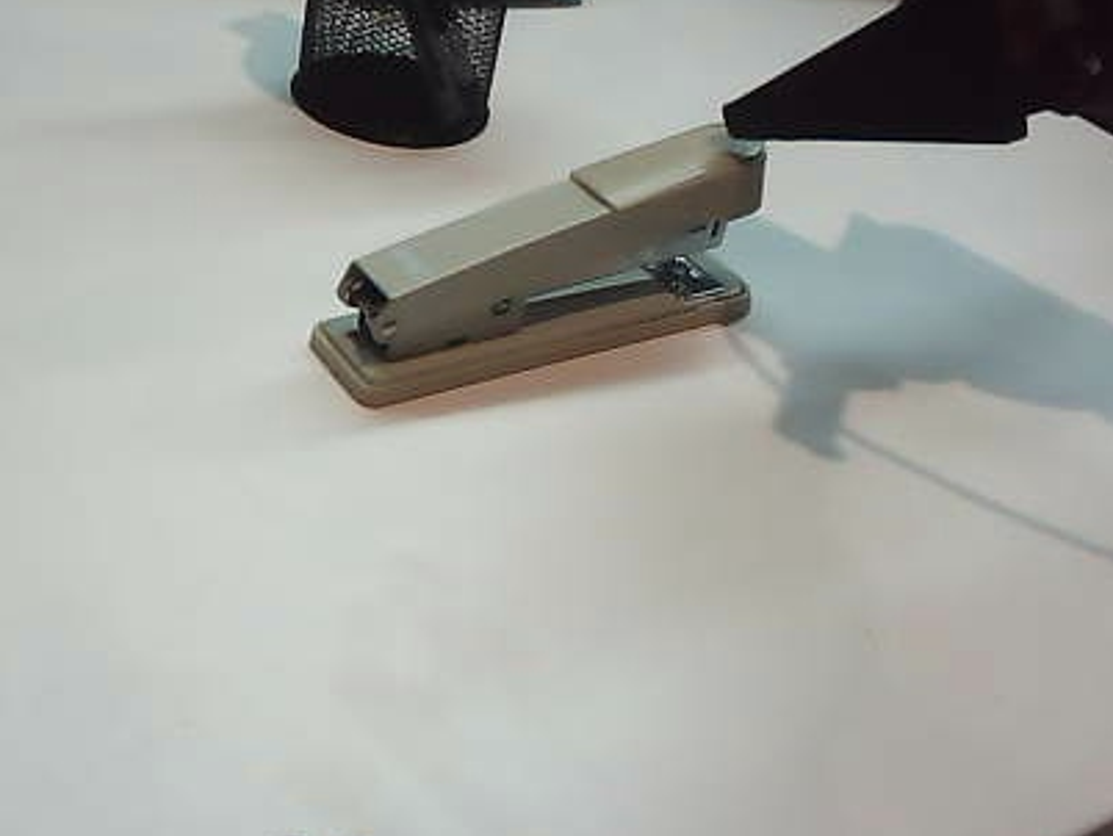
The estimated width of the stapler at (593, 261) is 5.2cm.
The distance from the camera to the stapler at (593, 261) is 38.1cm.
